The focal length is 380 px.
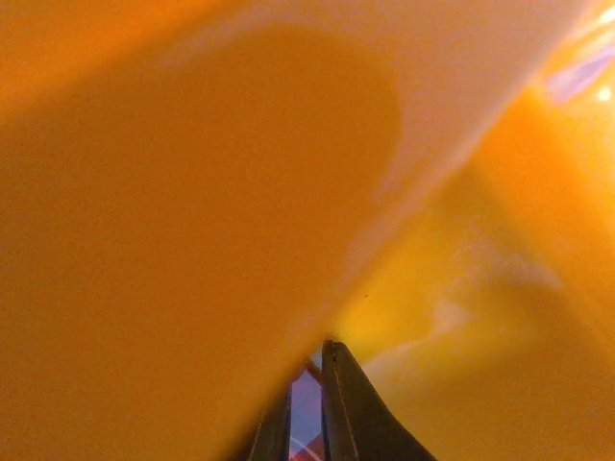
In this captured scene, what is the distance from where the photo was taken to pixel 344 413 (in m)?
0.061

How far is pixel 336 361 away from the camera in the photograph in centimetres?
7.9

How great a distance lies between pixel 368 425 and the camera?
0.184ft

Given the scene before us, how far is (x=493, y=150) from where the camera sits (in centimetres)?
13.6

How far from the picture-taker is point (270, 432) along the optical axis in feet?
0.206

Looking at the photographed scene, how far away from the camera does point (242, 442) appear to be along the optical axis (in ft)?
0.178

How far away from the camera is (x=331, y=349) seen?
88 mm
